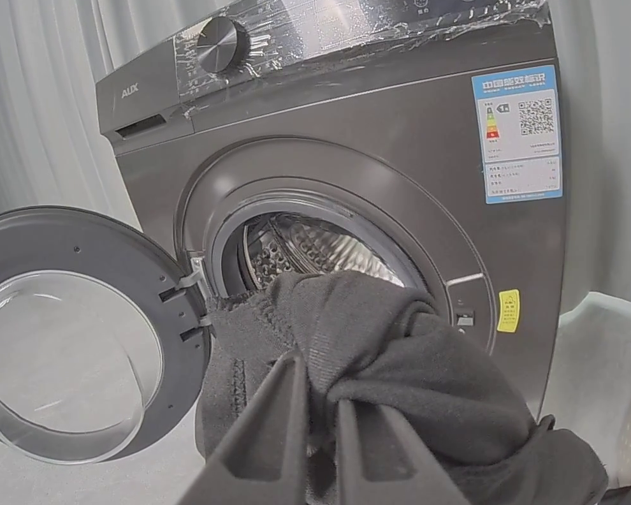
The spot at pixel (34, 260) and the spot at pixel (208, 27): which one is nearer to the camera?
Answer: the spot at pixel (208, 27)
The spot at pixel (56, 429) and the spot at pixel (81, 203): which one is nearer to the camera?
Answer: the spot at pixel (56, 429)
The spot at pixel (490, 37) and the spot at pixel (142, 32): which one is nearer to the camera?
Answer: the spot at pixel (490, 37)
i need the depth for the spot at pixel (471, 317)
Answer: 34.6 centimeters
